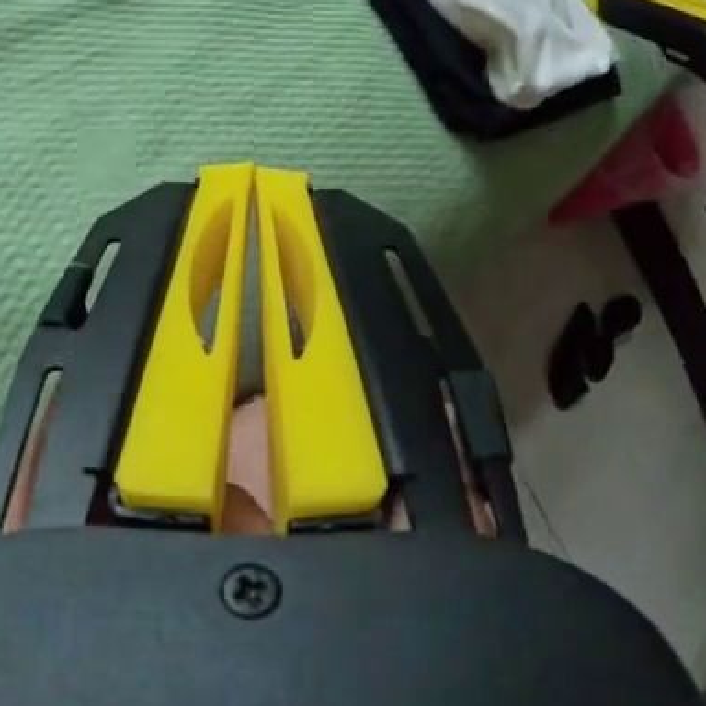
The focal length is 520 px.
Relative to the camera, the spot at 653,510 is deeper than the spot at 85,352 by 47.3 inches.
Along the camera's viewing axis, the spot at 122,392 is 2.9 inches out.
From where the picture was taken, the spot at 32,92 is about 7.9 inches away.
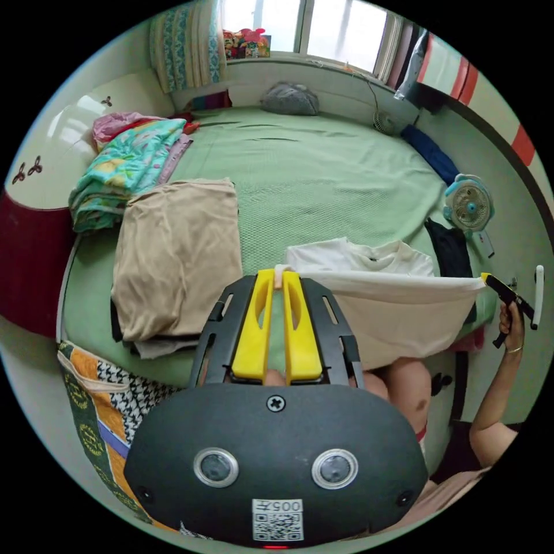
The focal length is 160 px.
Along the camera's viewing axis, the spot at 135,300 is 8.5 inches out.
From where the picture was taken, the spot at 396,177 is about 21.4 inches away.
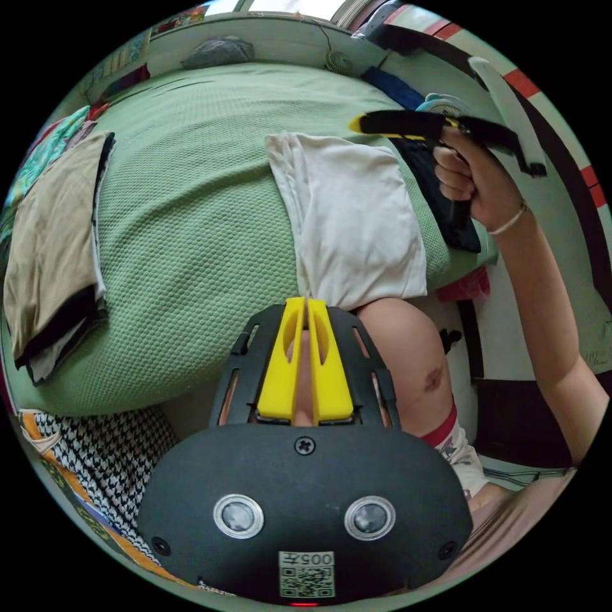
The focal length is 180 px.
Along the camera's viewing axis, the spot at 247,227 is 8.1 inches out.
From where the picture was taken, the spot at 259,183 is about 8.6 inches away.
